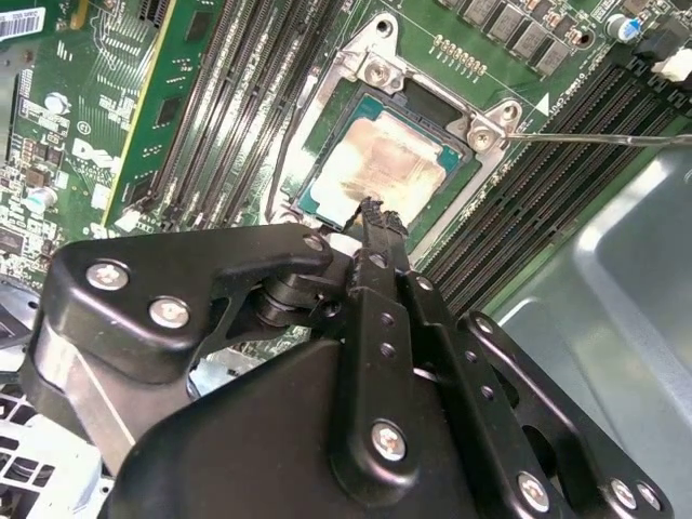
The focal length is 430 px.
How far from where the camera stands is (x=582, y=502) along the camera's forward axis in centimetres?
8.2

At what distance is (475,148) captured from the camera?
16.2 cm

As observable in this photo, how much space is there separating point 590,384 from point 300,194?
0.132 m

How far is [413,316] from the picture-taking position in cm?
11.2

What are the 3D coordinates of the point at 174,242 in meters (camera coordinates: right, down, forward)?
(-0.034, -0.003, 0.086)

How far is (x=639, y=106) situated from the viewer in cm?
15.6

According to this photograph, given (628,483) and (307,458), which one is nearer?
(307,458)

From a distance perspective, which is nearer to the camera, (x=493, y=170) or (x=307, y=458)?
(x=307, y=458)

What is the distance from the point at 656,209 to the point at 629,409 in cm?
7.9

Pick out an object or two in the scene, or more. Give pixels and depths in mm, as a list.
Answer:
- thin lever rod [604,138]: 121 mm
- cpu [388,157]: 163 mm

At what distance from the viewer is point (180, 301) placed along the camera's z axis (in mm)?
72

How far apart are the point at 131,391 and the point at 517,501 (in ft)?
0.197

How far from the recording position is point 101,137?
0.551ft

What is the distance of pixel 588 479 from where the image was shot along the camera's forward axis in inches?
3.27

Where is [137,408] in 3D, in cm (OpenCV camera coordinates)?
(-3.0, 2.2, 6.2)

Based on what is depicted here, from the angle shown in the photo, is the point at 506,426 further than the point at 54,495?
No

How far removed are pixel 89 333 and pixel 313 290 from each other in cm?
5.5

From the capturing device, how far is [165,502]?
4.7 cm
